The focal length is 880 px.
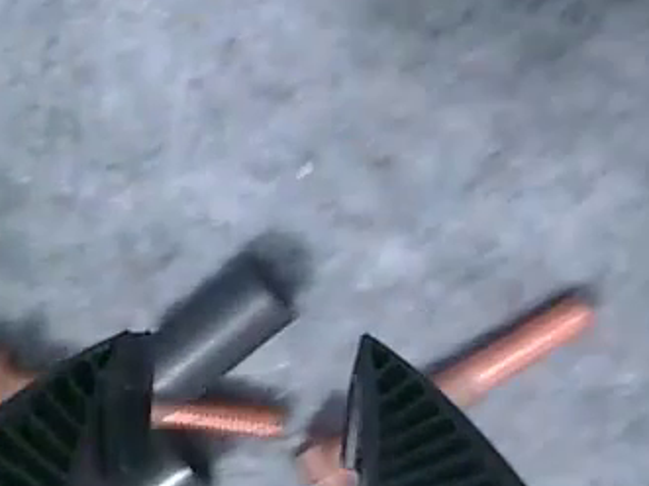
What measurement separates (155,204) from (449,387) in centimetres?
7.8

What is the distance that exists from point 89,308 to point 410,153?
8.2 cm

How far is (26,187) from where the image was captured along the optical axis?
195 mm

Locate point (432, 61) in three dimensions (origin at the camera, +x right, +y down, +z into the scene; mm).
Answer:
(23, -39, 190)

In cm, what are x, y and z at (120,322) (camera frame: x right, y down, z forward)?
(-4.8, 1.9, 20.6)

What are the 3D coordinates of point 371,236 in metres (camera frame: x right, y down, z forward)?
(0.011, -0.002, 0.201)

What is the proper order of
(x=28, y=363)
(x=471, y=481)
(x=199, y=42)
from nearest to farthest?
(x=471, y=481) < (x=199, y=42) < (x=28, y=363)

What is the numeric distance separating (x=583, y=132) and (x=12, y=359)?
5.44 inches

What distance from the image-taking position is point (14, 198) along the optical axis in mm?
195

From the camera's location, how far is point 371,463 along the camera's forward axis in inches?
4.12

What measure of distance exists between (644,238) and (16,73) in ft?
0.467

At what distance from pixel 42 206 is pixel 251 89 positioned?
0.181 ft

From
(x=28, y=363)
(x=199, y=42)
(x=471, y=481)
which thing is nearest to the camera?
(x=471, y=481)

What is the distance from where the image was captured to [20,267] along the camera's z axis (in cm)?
20.0

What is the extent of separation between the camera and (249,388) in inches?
8.35

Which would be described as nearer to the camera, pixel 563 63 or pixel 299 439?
pixel 563 63

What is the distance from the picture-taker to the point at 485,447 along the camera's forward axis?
107 mm

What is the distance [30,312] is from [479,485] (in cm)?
13.5

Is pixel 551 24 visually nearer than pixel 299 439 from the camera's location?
Yes

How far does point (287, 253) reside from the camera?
202 millimetres

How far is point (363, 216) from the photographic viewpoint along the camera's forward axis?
0.200 metres

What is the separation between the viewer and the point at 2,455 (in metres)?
0.100
